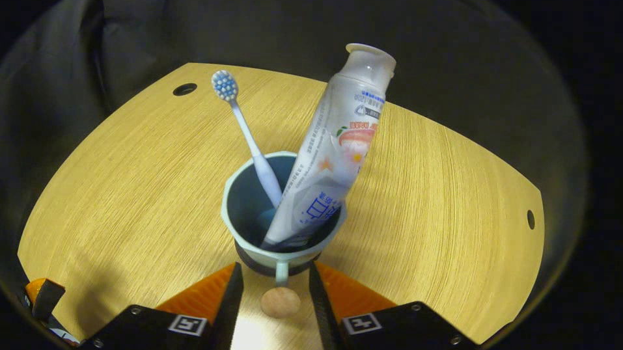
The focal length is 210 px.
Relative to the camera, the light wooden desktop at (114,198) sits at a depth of 194 mm.
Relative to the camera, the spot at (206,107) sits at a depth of 323 mm.
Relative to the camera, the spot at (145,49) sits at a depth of 354 mm.
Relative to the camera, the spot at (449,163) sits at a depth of 315 mm.
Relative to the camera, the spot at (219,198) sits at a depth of 227 mm.
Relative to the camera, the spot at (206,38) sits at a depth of 358 mm.
